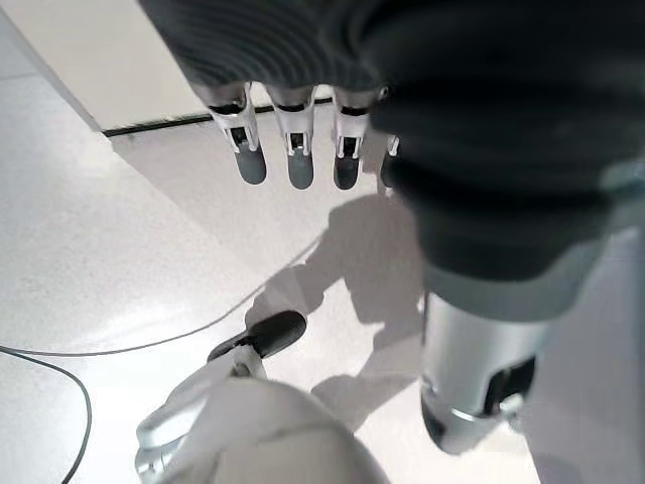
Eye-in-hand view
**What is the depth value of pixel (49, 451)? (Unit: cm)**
Maybe 52.3 centimeters.

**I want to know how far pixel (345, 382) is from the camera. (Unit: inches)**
25.1 inches, roughly.

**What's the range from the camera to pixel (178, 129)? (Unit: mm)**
626 millimeters or so.

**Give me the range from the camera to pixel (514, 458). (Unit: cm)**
Estimated at 67.0 centimeters.

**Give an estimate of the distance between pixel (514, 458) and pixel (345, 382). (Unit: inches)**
Somewhere around 16.1 inches.

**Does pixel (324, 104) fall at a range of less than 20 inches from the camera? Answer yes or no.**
no

